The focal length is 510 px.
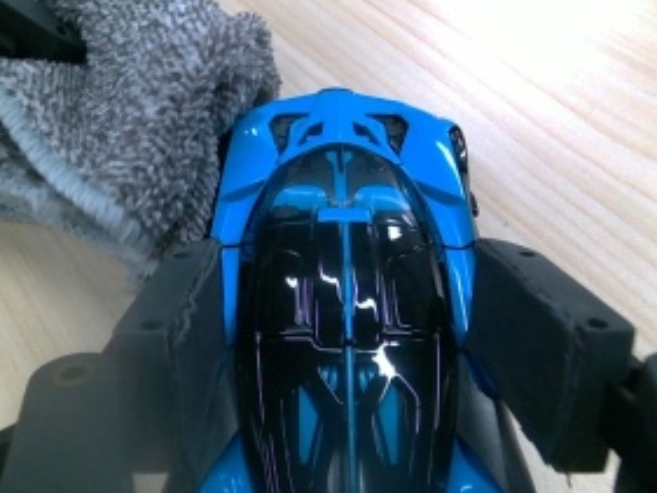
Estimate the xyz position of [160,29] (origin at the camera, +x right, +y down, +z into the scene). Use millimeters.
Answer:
(-41, -53, 121)

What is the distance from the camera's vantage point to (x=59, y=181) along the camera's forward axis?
0.106 metres

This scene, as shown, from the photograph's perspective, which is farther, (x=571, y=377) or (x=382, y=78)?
(x=382, y=78)

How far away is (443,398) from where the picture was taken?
0.265ft

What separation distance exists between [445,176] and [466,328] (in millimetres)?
36

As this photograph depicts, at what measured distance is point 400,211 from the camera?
100 mm

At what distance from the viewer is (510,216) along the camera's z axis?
0.151 metres

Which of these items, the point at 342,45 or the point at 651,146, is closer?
the point at 651,146

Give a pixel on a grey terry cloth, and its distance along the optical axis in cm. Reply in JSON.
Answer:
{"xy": [78, 99], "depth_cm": 12.0}

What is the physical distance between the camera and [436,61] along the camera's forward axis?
18.8 cm

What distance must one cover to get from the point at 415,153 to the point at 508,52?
0.096m

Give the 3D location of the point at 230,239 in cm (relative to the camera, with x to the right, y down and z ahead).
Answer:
(-2.0, -0.1, 10.2)

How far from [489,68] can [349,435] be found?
0.153 m

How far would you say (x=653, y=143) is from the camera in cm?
16.6

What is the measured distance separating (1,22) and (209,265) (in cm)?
9.2

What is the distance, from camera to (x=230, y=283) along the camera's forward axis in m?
0.096

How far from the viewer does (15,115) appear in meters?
0.108

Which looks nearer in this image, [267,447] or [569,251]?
[267,447]
